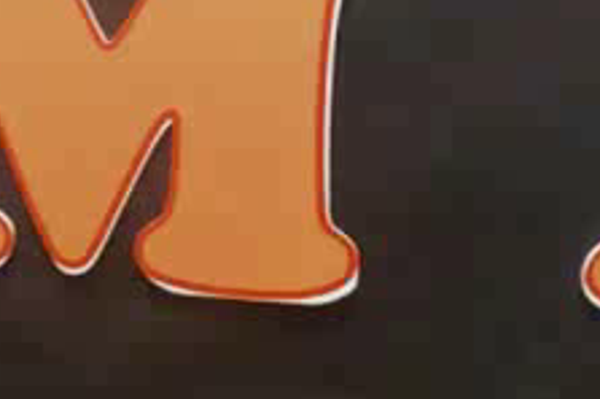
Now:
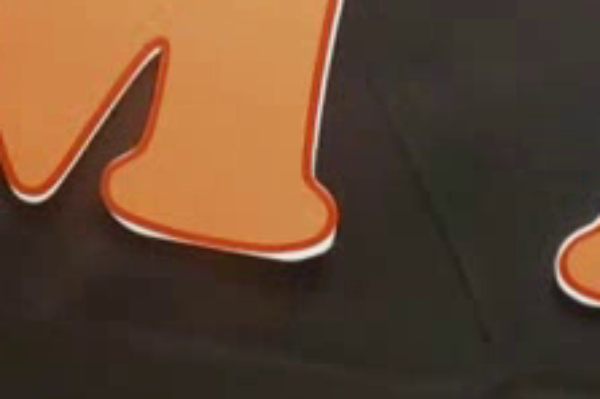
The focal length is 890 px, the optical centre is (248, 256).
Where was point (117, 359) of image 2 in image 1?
out of view
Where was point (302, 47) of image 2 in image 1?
[302, 101]
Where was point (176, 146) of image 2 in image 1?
[198, 208]
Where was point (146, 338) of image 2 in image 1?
[200, 389]
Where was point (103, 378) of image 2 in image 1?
out of view
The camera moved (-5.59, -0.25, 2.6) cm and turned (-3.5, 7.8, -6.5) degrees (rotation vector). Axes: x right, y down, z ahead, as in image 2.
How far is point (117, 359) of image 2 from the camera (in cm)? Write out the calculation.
Match in image 1: out of view, so can't triangulate
Depth ≈ 56.1 cm
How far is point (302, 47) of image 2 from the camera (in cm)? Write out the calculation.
Match in image 1: (302, 101)
Lens distortion: too large to triangulate
Depth ≈ 50.3 cm
